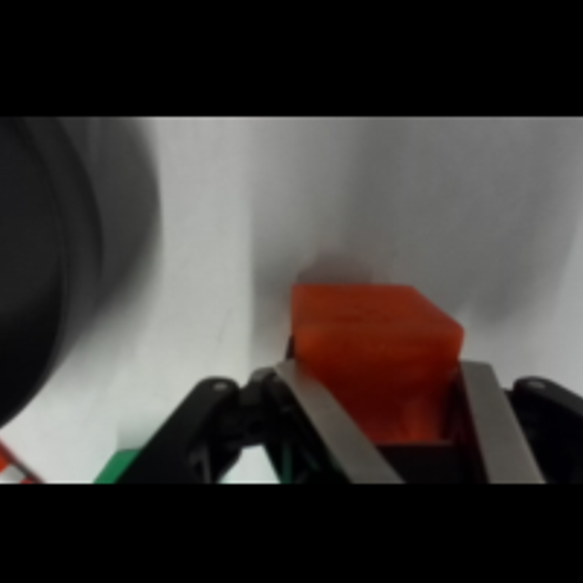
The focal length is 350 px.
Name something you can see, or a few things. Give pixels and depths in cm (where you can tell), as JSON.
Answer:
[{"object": "green cube", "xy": [120, 467]}, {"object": "red cube", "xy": [377, 345], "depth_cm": 11.0}, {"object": "dark pan", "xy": [30, 266], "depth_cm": 17.1}]

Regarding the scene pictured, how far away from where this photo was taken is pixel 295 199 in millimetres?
160

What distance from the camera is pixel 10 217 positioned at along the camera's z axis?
0.543 ft

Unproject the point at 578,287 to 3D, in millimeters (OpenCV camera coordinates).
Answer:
(131, -2, 165)

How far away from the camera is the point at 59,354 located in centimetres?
11.6

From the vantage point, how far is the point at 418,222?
160 millimetres

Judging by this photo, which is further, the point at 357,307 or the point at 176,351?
the point at 176,351

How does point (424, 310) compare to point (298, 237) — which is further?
point (298, 237)

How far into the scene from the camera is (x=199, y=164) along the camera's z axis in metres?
0.16

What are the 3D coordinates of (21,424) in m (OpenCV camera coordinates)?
(-0.156, 0.077, 0.197)

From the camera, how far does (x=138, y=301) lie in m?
0.17

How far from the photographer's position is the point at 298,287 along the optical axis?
0.16 metres

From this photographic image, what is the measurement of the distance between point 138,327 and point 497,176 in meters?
0.18

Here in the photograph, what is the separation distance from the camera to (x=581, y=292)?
0.17 meters

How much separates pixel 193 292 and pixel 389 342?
4.01 inches

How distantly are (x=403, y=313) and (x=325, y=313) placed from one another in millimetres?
27

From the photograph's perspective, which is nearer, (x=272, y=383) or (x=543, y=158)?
(x=272, y=383)

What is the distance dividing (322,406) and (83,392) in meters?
0.16
